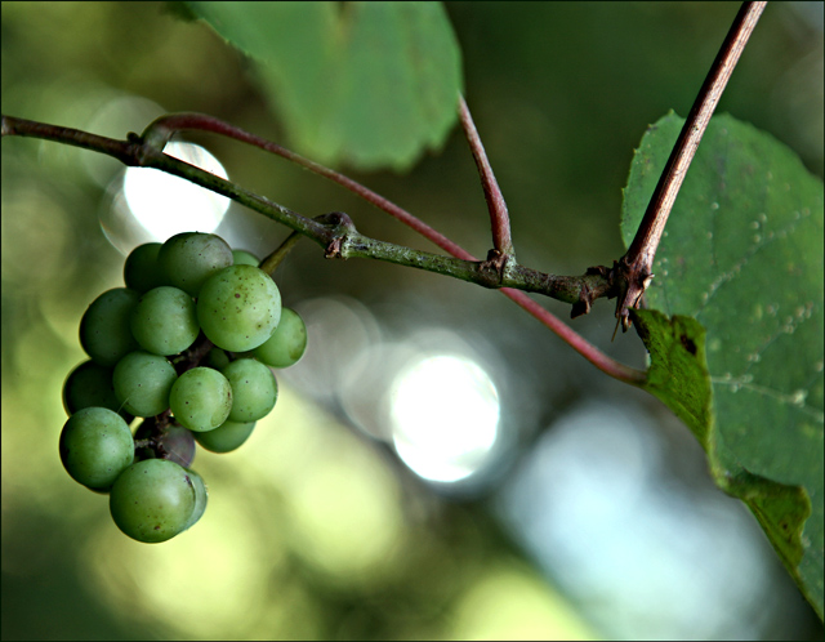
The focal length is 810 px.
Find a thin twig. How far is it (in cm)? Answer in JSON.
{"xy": [487, 186], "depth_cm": 10.9}
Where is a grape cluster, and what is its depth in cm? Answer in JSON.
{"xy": [173, 377], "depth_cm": 11.2}
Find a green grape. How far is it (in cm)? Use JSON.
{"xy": [152, 500], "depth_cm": 10.2}
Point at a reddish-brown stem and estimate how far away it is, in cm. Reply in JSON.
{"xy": [402, 215], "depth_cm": 11.7}
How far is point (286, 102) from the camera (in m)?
0.072
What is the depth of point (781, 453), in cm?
14.1
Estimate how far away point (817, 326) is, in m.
0.150
